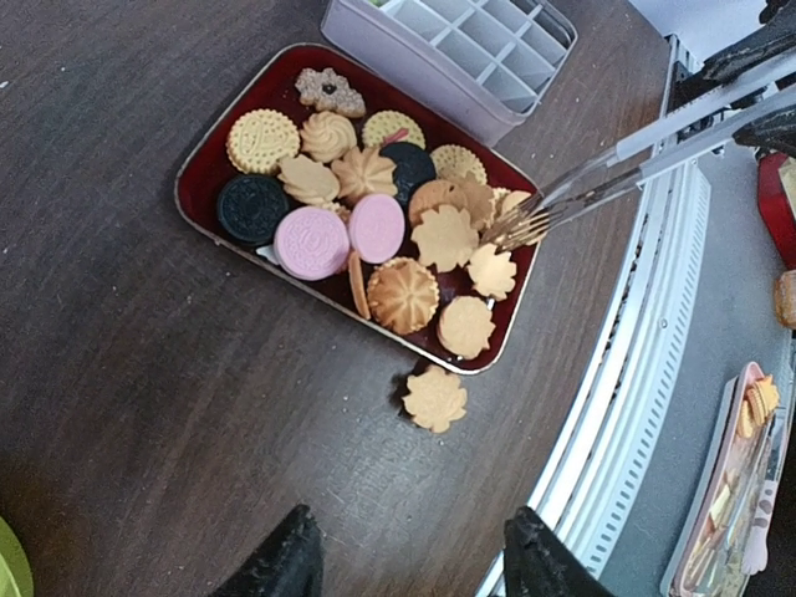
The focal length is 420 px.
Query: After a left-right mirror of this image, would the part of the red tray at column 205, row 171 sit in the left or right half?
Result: right
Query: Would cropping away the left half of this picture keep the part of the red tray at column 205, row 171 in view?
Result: no
